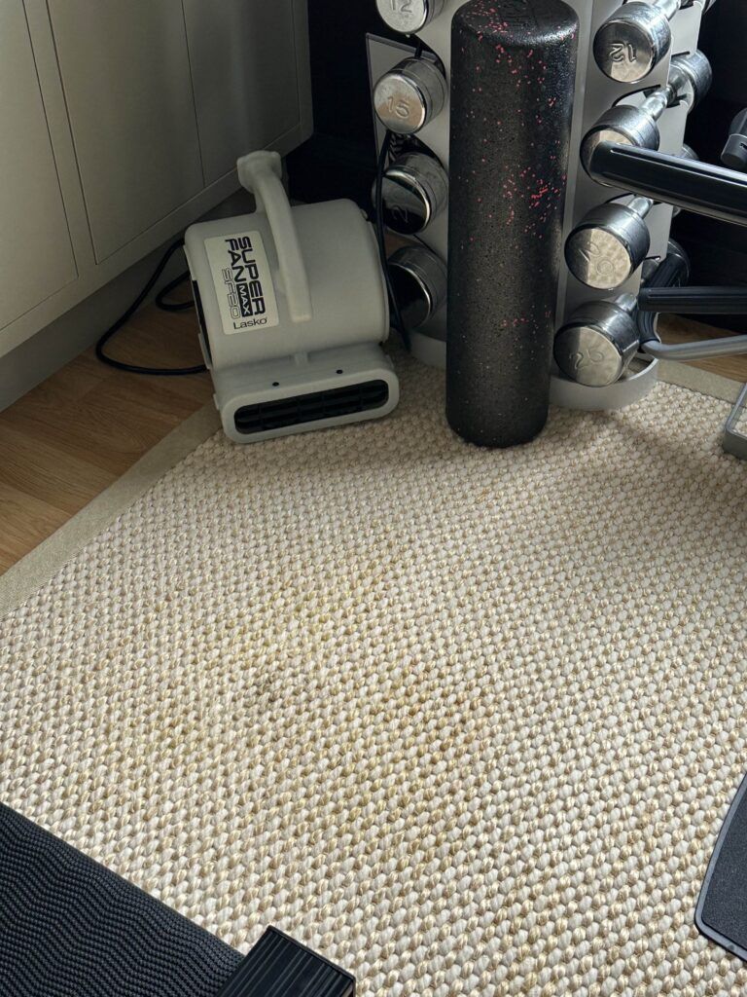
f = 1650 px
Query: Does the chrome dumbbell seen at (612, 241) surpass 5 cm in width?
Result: yes
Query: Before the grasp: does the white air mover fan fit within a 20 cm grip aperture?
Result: no
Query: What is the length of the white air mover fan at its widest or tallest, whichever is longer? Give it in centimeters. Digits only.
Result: 36
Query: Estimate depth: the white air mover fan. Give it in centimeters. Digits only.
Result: 206
